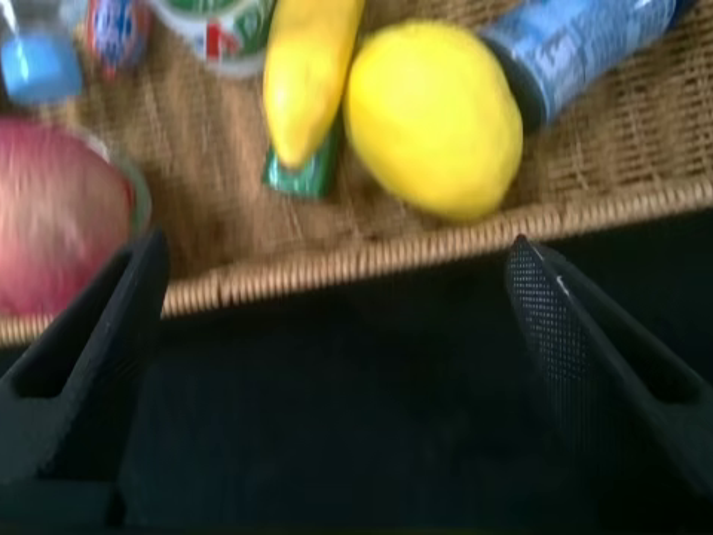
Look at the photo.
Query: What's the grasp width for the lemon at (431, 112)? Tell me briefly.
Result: Side to side, the width of the lemon at (431, 112) is about 0.071 meters.
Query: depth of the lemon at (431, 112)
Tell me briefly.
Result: Seen from the camera, the lemon at (431, 112) lies at a depth of 0.174 meters.
